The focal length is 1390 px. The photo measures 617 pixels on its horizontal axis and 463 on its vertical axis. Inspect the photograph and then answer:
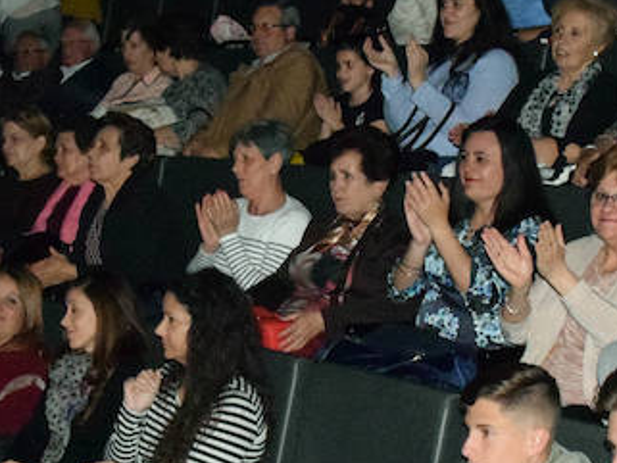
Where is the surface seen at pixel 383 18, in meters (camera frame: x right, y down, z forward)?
(0.30, -0.86, 5.70)

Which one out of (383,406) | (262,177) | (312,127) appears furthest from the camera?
(312,127)

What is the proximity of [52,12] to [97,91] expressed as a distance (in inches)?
44.0

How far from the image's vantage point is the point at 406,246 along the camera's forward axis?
144 inches

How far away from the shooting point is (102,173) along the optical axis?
4654 millimetres

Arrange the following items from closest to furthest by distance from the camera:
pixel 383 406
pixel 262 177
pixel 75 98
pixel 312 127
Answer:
1. pixel 383 406
2. pixel 262 177
3. pixel 312 127
4. pixel 75 98

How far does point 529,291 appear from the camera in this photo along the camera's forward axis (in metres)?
3.25

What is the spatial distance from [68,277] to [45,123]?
918 millimetres

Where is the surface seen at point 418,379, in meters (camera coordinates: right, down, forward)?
(0.24, 0.33, 3.13)

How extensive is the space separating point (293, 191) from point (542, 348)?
1427 millimetres

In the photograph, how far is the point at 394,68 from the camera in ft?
15.1

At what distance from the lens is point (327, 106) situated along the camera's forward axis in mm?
4957

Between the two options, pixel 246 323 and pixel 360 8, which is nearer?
pixel 246 323

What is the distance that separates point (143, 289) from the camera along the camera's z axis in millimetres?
4063

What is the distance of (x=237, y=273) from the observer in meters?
4.14

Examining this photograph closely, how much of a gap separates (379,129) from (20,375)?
128cm

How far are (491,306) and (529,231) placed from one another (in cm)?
20

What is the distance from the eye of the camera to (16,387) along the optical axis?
12.7ft

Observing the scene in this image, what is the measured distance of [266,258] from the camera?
13.5 ft

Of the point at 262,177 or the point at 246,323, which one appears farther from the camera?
the point at 262,177

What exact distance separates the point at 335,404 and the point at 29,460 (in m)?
1.01

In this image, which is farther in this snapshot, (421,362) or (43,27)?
(43,27)

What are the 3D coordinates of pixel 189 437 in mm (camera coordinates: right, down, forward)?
(-273, 471, 3152)
